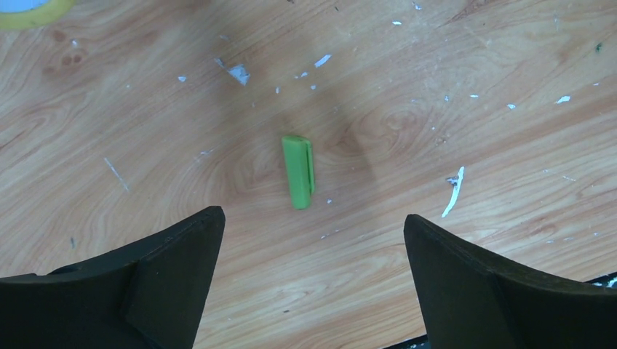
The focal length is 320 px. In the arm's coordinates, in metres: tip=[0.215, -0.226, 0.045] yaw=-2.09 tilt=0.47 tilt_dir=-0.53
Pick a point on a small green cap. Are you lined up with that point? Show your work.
Small green cap: pixel (299, 171)
Where the gripper would land: (313, 189)
Offset right in the picture ≈ -0.008 m
Offset up in the picture ≈ 0.012 m
Picture right, in the arm's axes = (cos(yaw), sin(yaw)) = (cos(-2.09), sin(-2.09)) = (-0.496, -0.868)
Picture up, in the arm's axes = (-sin(yaw), cos(yaw)) = (0.868, -0.496)
Move = offset right × picture right + offset up × picture up = -0.008 × (-0.496, -0.868) + 0.012 × (0.868, -0.496) = (0.014, 0.001) m
Target = tip + move = (0.215, -0.226) + (0.014, 0.001) = (0.229, -0.225) m
Distance to move = √(0.014² + 0.001²) = 0.014 m
Lined up (within 0.02 m)? 0.014 < 0.02, so yes
